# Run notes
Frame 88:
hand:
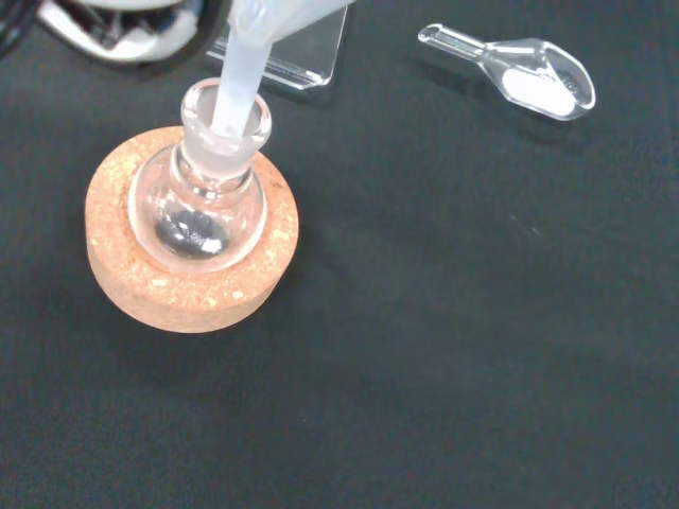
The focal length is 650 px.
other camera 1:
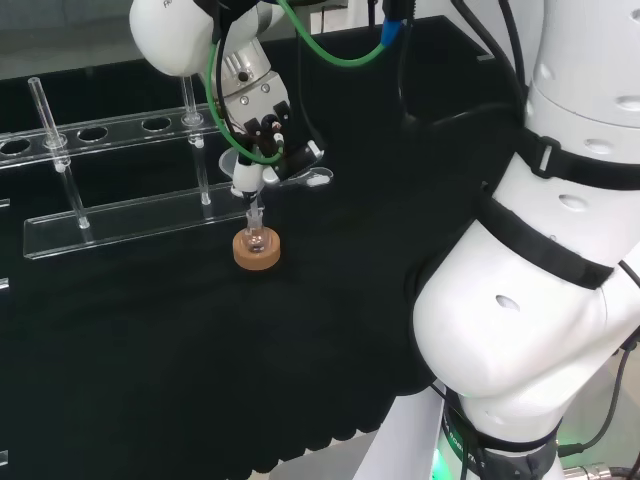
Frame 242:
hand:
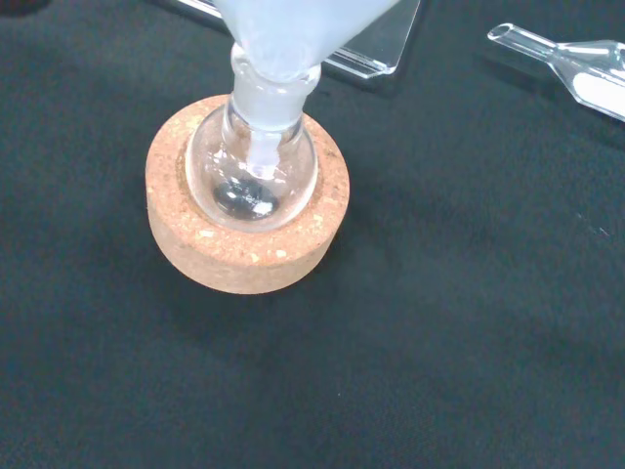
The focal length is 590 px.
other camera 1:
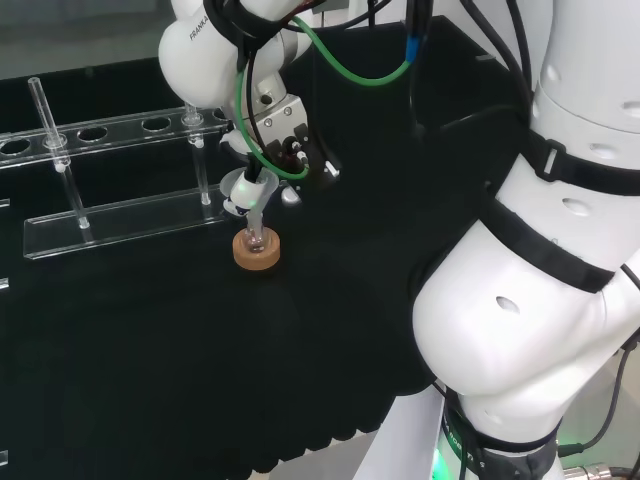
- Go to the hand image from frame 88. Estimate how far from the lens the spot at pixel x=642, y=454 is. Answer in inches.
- The camera is 11.8 inches from the spot at pixel x=642, y=454.
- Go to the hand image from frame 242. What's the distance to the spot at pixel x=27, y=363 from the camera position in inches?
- Its depth is about 8.3 inches.
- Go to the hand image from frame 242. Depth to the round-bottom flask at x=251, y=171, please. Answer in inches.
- Close to 8.3 inches.
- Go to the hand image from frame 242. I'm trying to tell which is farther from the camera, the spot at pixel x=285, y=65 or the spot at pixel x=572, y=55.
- The spot at pixel x=572, y=55, by depth.
